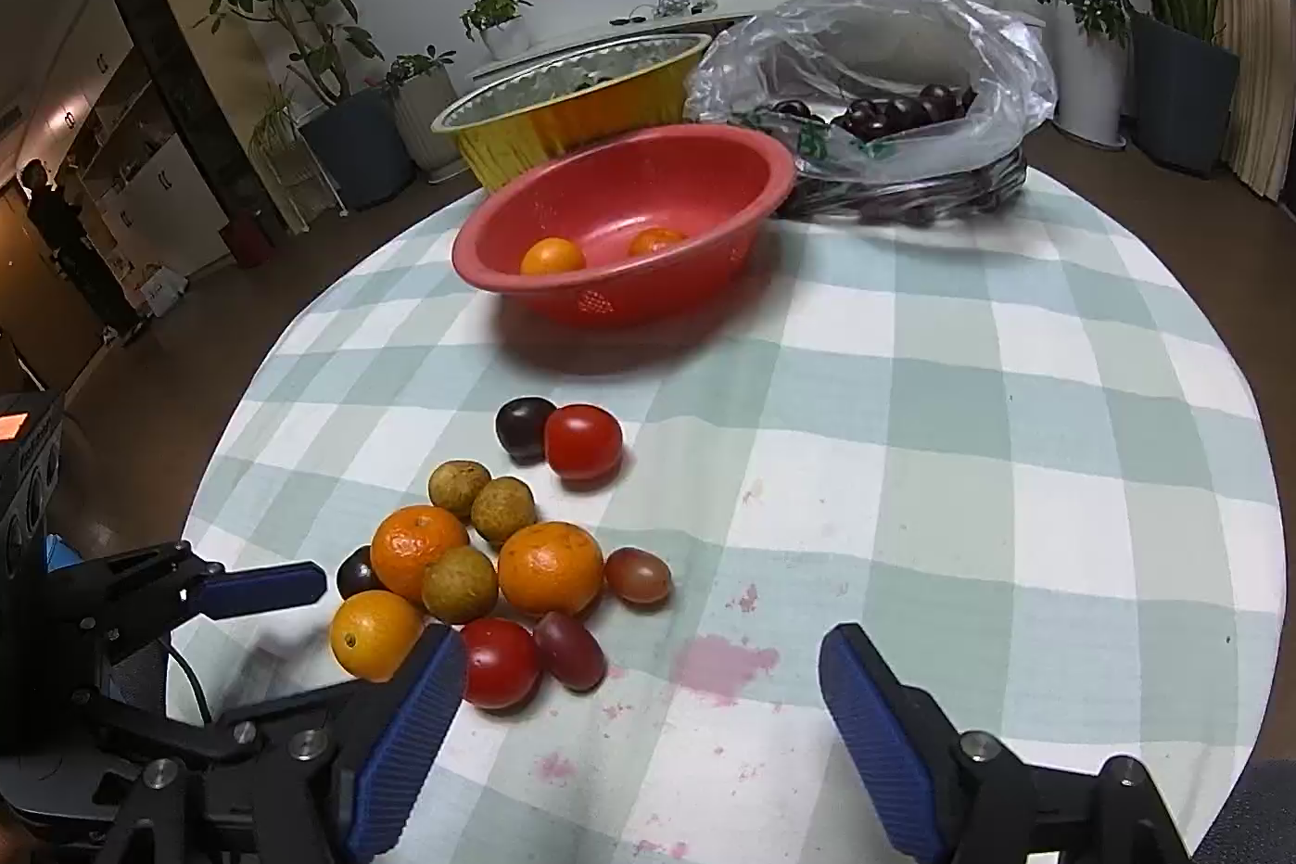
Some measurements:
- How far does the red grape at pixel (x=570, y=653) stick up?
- 0.8 inches
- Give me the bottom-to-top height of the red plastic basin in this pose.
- 2.2 inches
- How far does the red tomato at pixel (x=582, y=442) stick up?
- 1.0 inches
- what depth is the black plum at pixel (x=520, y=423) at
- 9.5 inches
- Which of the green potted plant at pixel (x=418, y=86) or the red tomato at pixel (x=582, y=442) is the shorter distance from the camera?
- The red tomato
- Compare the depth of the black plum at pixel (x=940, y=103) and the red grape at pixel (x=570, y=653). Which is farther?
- The black plum
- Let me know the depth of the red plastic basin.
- 12.9 inches
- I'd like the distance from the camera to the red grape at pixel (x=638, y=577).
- 7.3 inches
